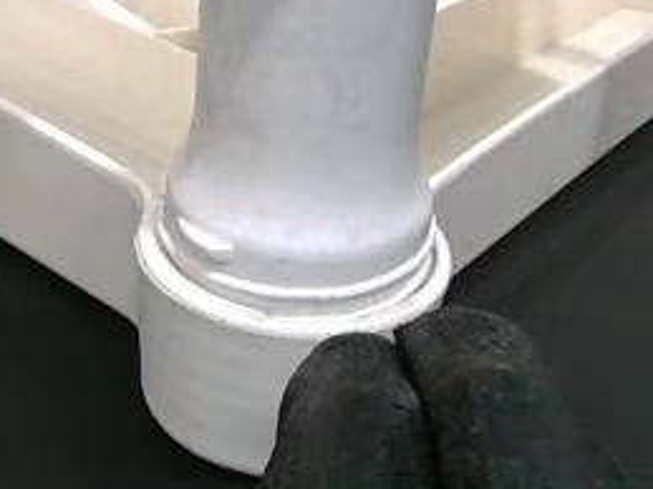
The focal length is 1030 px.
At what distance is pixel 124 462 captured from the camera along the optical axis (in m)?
0.16

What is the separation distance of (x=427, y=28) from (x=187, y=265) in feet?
0.16

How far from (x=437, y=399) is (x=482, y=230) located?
143mm

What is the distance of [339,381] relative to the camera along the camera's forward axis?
78mm

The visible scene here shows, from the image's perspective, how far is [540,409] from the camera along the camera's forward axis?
74mm

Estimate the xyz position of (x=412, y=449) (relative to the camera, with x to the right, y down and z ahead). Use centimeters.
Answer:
(0.6, 1.4, 7.1)

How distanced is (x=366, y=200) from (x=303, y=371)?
0.06 m

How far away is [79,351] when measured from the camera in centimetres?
18.1

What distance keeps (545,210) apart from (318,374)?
18.5 centimetres

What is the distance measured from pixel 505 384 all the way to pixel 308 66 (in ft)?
0.21

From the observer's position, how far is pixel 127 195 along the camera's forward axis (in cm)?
17.0

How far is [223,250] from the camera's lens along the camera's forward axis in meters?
0.14

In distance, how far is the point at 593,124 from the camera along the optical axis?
25.7 cm

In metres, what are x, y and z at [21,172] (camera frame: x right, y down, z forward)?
(-0.056, -0.013, 0.188)

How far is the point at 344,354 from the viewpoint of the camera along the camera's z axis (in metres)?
0.08

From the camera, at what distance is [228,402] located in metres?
0.15

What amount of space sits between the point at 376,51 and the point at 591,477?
0.07m

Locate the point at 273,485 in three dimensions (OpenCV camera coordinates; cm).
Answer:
(-0.3, 1.6, 6.8)
